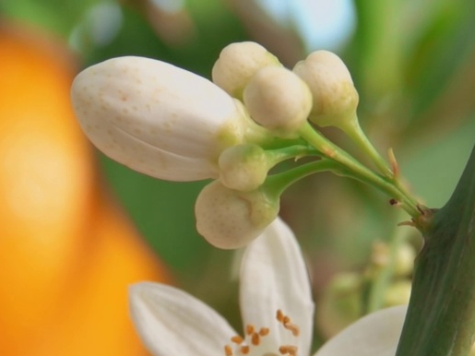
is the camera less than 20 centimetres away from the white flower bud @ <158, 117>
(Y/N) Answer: Y
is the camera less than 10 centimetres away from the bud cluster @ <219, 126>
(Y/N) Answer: N
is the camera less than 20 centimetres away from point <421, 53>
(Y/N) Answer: N
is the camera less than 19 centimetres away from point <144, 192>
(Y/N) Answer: N
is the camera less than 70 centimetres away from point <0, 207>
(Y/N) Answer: Y
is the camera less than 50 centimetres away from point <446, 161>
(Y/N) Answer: Y
